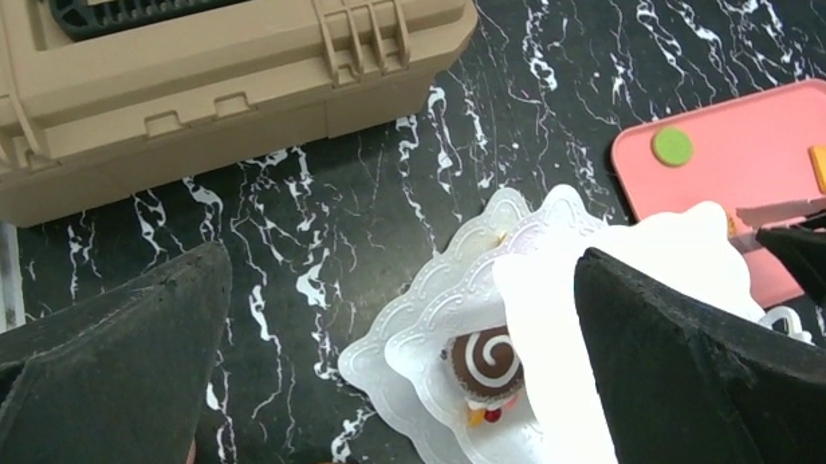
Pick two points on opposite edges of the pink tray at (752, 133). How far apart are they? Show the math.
True span ≈ 12.5 cm
Opposite edges: (739, 98), (757, 204)
Span in the image = √((757 − 739)² + (204 − 98)²) = 108 px
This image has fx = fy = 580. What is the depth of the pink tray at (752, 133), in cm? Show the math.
Distance from the camera = focal length × true span / span in the image = 580 × 12.5 / 108 = 67.1 cm
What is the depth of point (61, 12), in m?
0.38
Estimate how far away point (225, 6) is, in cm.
41.0
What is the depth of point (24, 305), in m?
0.53
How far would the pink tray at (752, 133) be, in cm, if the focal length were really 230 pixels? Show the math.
Distance from the camera = focal length × true span / span in the image = 230 × 12.5 / 108 = 26.6 cm
